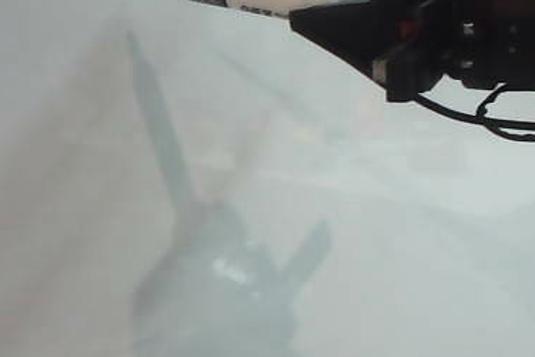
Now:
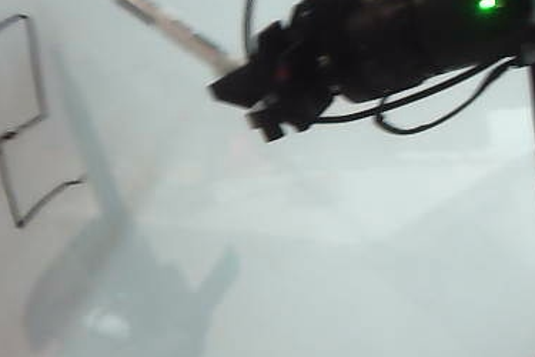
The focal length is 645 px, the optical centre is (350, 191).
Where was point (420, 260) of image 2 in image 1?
out of view
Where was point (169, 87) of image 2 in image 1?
hidden
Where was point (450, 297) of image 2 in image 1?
out of view
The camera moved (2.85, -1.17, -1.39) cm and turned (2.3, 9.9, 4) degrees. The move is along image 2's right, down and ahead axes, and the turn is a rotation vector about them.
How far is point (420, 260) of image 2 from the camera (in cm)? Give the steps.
In image 1: out of view, so can't triangulate
Depth ≈ 75.2 cm
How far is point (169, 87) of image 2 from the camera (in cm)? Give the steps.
In image 1: hidden, so can't triangulate
Depth ≈ 51.5 cm
